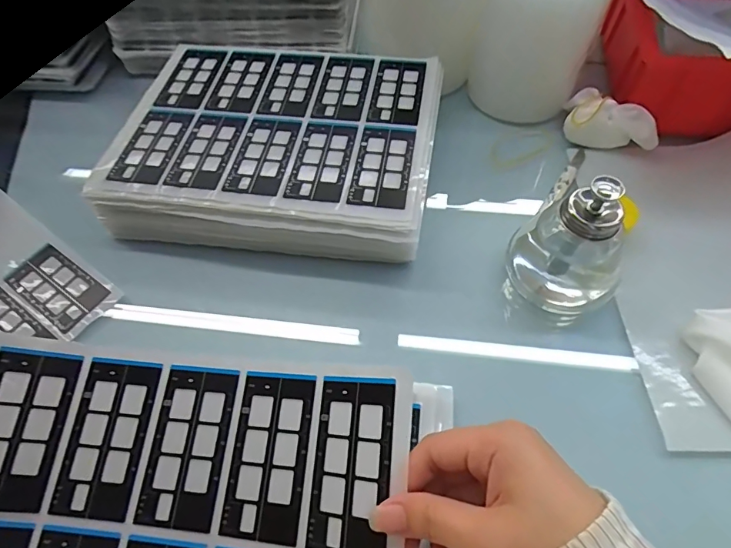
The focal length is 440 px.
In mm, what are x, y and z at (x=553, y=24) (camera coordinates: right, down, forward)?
(171, -227, 403)

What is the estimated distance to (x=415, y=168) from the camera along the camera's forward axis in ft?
1.184

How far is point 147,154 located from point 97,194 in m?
0.053

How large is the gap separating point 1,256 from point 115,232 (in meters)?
0.173

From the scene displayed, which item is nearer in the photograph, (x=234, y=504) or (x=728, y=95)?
(x=234, y=504)

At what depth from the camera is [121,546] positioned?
0.250 meters

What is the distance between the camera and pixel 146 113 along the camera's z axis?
1.354 feet

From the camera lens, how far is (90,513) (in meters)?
0.256

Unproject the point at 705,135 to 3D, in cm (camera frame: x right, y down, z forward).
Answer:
(31.5, -12.9, 41.2)

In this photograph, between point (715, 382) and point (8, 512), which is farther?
point (715, 382)

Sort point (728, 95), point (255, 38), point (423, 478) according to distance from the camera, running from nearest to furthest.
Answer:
1. point (423, 478)
2. point (728, 95)
3. point (255, 38)

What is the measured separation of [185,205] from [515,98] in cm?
34.5

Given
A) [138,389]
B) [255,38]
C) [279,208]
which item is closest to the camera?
[138,389]

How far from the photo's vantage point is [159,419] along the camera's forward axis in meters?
0.273

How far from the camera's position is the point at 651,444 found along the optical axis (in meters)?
0.292

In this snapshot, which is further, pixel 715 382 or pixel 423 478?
pixel 715 382

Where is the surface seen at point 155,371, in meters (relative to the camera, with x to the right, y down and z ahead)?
(-0.134, 0.062, 0.285)

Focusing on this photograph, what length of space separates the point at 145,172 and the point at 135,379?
186 mm

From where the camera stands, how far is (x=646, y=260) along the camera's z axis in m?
0.359

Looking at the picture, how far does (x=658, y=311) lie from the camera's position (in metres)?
0.338

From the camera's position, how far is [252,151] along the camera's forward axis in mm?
380

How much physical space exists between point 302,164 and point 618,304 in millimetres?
274

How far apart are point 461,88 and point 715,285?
0.993 feet
